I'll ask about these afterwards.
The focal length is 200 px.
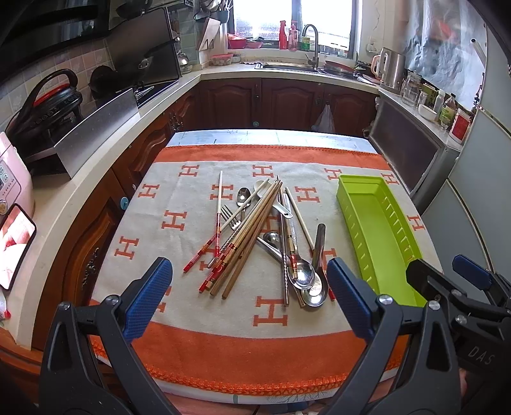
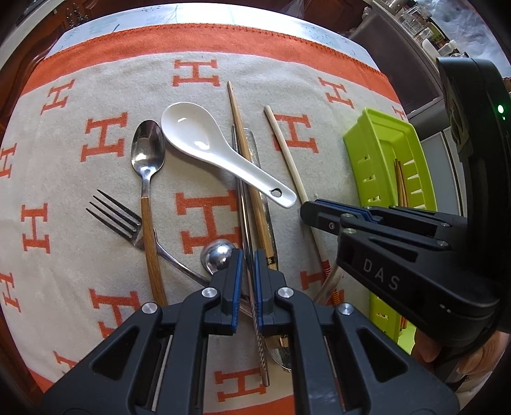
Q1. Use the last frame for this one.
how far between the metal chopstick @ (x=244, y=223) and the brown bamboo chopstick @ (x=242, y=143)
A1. Roughly 6.4 centimeters

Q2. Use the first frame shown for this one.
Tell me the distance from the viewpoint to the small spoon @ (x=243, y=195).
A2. Roughly 38.1 centimeters

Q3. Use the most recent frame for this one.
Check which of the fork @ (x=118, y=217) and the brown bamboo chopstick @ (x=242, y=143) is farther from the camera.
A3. The brown bamboo chopstick

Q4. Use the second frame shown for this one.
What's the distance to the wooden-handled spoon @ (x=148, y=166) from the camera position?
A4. Roughly 13.2 centimeters

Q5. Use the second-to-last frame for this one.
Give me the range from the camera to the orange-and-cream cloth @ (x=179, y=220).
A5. Roughly 35.0 centimeters

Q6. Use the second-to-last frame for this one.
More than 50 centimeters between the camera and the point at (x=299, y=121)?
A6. Yes

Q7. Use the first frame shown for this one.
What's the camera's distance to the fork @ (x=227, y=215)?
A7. Roughly 35.5 centimeters

